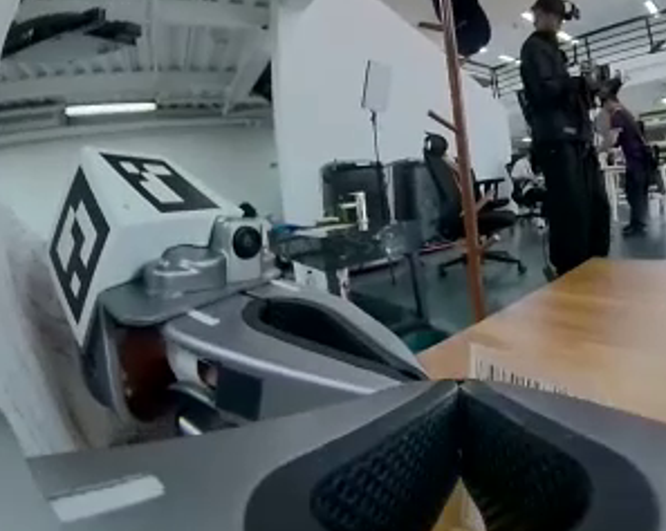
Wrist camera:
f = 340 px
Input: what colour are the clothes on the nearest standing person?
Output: black
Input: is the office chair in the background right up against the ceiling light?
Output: no, it's on the floor
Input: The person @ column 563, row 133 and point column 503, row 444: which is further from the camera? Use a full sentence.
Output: From the camera's viewpoint, the farther of the person @ column 563, row 133 and point column 503, row 444 is the person @ column 563, row 133.
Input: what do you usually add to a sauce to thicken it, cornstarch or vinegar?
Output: cornstarch
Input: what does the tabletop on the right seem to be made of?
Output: it looks like it's made of wood.
